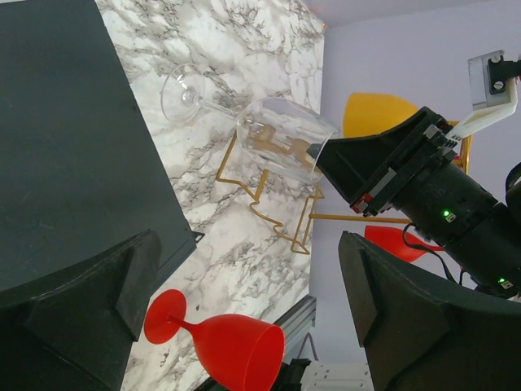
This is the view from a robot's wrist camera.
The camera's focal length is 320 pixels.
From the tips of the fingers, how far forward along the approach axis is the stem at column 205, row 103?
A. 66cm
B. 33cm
B. 33cm
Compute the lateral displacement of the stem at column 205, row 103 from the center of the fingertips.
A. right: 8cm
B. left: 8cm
B. left: 8cm
